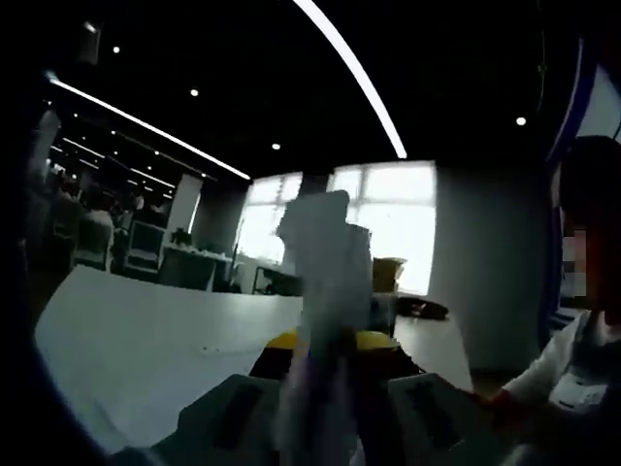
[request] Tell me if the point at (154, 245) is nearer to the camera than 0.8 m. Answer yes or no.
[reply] No.
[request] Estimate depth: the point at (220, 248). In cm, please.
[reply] I'd estimate 469.0 cm.
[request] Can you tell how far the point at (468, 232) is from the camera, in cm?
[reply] 208.1 cm, roughly.
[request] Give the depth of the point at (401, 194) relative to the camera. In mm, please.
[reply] Maybe 2689 mm.
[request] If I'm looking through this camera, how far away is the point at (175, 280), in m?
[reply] The camera is 0.949 m from the point at (175, 280).
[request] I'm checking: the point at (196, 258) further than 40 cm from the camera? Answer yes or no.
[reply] Yes.
